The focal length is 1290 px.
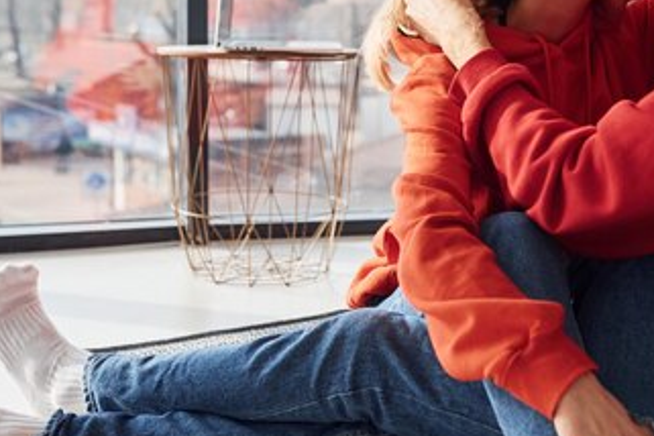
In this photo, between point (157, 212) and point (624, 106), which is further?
point (157, 212)

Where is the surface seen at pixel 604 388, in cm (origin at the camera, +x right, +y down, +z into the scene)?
(27, 16, 124)

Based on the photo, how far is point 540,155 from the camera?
1284mm

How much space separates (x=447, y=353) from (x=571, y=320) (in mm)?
132

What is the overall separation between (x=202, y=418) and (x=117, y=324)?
95 cm

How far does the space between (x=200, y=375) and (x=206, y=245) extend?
1666 millimetres

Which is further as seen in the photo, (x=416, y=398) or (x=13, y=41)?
(x=13, y=41)

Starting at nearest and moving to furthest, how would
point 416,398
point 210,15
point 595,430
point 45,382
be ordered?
1. point 595,430
2. point 416,398
3. point 45,382
4. point 210,15

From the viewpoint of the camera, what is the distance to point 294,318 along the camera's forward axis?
257 cm

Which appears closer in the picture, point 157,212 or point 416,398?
point 416,398

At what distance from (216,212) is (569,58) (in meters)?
1.93

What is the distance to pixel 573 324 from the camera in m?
1.29

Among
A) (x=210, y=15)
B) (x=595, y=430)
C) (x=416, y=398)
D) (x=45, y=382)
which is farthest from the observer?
(x=210, y=15)

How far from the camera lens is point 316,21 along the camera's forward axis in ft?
12.1

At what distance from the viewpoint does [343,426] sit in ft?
5.21

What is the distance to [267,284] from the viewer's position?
9.56 feet

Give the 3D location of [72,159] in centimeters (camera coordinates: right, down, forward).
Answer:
(-68, -16, 351)

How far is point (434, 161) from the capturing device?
1425 millimetres

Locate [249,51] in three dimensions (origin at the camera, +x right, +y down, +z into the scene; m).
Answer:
(-0.16, -0.35, 2.72)

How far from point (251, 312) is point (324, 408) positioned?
111cm

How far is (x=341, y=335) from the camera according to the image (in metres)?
1.52

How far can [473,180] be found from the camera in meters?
1.48

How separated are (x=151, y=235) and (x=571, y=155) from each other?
2222 mm
